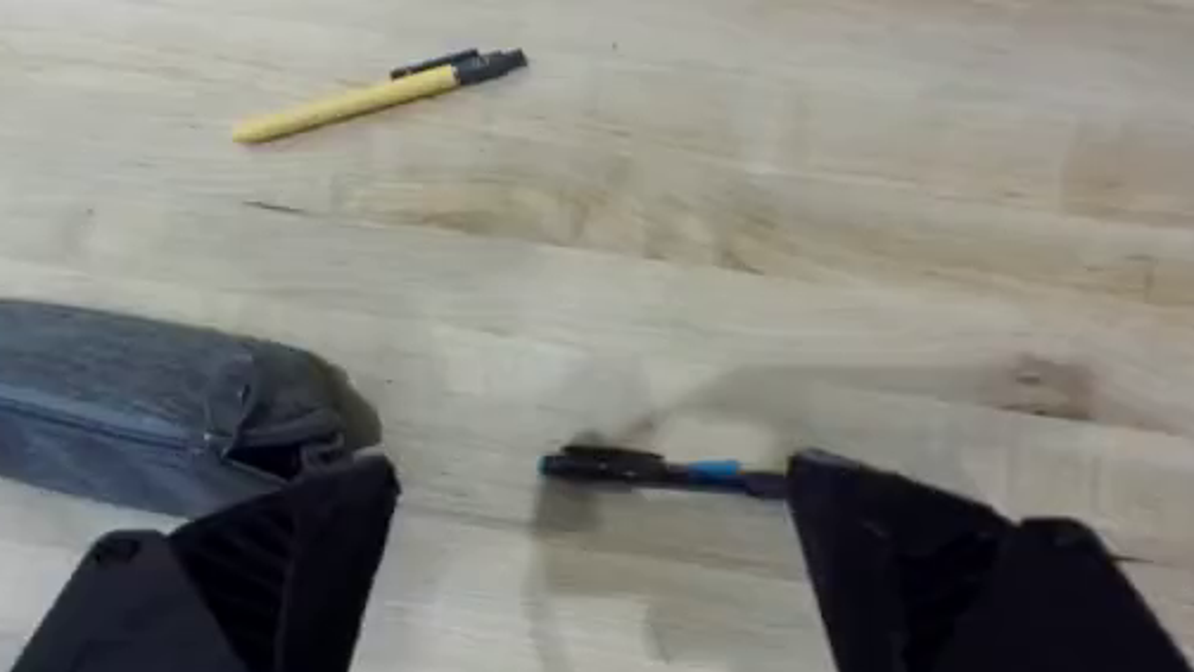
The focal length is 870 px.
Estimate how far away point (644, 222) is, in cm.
40.3
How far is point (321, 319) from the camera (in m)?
0.416
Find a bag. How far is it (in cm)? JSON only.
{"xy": [112, 407], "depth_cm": 33.0}
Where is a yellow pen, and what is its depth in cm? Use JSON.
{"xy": [428, 79], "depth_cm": 40.5}
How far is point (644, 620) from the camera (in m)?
0.398
